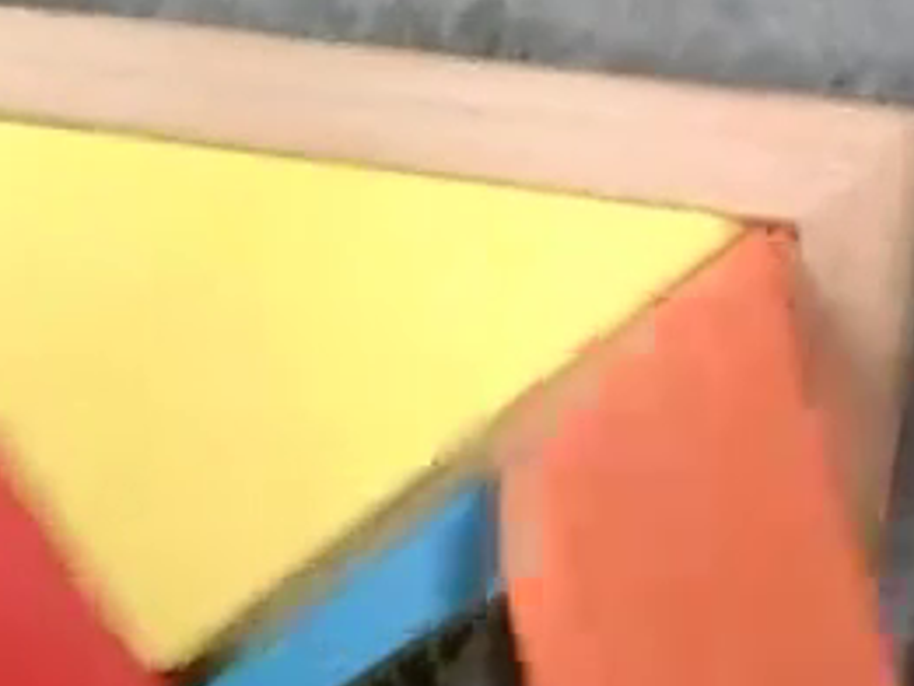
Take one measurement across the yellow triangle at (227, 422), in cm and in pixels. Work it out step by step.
Real size ≈ 4.7 cm
Edge pixels: (198, 648), (263, 155)
Size in the image = sqrt((263 - 198)^2 + (648 - 155)^2) = 497 px
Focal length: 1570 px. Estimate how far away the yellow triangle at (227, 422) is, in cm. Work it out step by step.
Distance from the camera = focal length * real size / size in the image = 1570 * 4.7 / 497 = 14.8 cm
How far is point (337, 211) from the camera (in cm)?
14.2
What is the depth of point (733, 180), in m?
0.132
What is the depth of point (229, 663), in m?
0.153
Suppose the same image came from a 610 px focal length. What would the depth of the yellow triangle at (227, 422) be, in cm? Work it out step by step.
Distance from the camera = focal length * real size / size in the image = 610 * 4.7 / 497 = 5.8 cm
